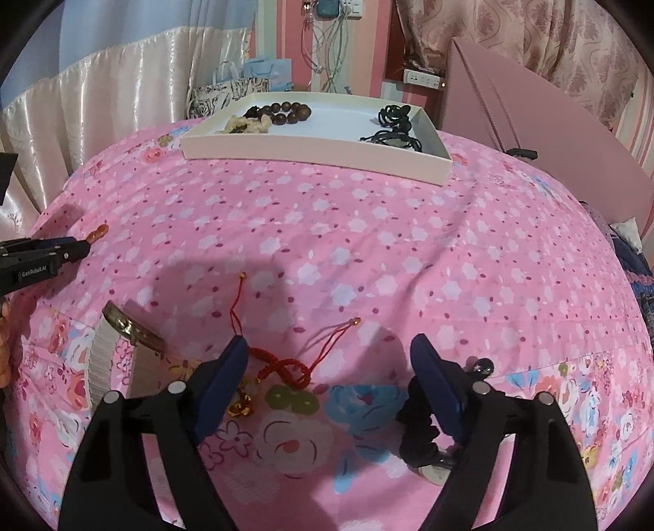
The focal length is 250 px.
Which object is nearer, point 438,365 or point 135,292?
point 438,365

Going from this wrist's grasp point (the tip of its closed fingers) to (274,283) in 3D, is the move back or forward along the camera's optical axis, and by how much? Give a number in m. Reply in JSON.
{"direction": "forward", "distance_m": 0.030}

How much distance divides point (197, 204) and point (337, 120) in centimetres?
27.4

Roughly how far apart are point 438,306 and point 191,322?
0.521ft

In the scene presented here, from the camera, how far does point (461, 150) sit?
1.070 ft

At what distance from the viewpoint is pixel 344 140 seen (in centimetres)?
23.7

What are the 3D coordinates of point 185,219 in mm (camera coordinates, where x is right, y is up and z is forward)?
(-128, 43, 199)

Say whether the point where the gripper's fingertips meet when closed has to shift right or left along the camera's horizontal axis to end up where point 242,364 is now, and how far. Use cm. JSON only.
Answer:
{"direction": "left", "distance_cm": 3.8}

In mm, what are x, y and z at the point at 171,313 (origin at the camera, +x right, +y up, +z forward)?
(-102, -30, 140)

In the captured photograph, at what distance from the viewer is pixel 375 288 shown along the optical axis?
0.161 meters

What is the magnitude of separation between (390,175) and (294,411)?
24.3cm

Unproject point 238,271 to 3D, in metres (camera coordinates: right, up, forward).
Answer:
(-0.061, -0.003, 0.165)

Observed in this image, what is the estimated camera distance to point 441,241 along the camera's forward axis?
194 mm

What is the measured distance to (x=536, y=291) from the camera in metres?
0.162

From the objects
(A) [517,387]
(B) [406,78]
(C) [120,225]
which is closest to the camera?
(A) [517,387]

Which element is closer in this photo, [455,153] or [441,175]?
[441,175]

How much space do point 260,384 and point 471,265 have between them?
173mm

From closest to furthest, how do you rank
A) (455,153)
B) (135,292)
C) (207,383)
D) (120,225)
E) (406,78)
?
(207,383)
(135,292)
(120,225)
(455,153)
(406,78)

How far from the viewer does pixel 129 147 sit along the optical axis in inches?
12.70

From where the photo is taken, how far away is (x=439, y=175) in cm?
24.4

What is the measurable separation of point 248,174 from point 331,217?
0.376 ft

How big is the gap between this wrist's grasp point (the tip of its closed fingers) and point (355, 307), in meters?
0.030

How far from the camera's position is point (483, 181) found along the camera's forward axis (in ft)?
0.864

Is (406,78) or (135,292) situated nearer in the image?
(135,292)

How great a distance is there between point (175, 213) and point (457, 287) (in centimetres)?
25.0

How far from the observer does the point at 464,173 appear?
277mm

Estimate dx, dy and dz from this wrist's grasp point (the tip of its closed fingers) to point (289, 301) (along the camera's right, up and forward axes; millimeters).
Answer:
(-25, 16, 22)
